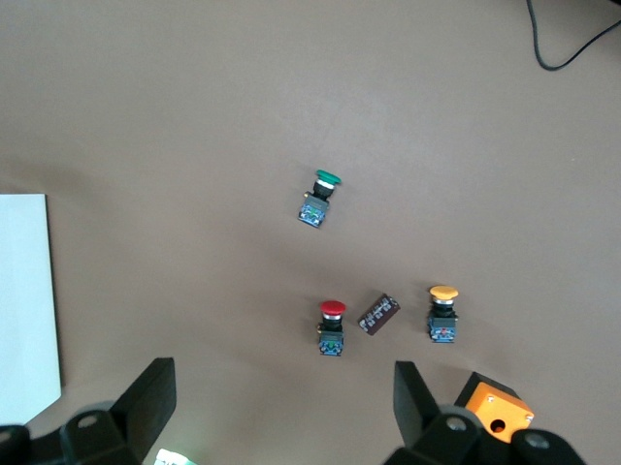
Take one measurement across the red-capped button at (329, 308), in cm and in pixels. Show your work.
Actual size ≈ 3.8 cm
Endpoints: (320, 308), (345, 308)
Size in pixels = 345 - 320 = 25 px
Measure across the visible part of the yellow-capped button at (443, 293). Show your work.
Actual size ≈ 3.9 cm
Endpoints: (430, 293), (458, 293)
Size in pixels = 458 - 430 = 28 px
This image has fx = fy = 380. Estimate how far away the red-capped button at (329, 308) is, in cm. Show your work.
Distance from the camera = focal length * actual size / size in pixels = 380 * 3.8 / 25 = 57.8 cm
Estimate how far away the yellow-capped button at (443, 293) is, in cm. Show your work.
Distance from the camera = focal length * actual size / size in pixels = 380 * 3.9 / 28 = 52.9 cm
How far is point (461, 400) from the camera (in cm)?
57.6
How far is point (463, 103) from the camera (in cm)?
52.8
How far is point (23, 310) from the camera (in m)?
0.563
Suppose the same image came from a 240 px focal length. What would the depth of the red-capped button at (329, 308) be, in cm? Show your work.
Distance from the camera = focal length * actual size / size in pixels = 240 * 3.8 / 25 = 36.5 cm
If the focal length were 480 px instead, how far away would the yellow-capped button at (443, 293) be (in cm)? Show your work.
Distance from the camera = focal length * actual size / size in pixels = 480 * 3.9 / 28 = 66.9 cm
